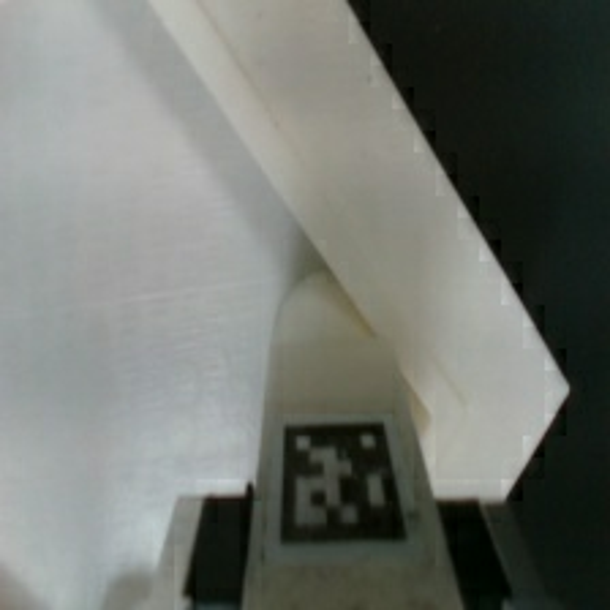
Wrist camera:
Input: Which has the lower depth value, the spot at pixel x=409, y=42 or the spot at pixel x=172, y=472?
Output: spot at pixel x=409, y=42
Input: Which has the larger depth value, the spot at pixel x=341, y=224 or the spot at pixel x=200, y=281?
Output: spot at pixel x=200, y=281
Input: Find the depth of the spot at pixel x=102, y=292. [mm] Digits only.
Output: 133
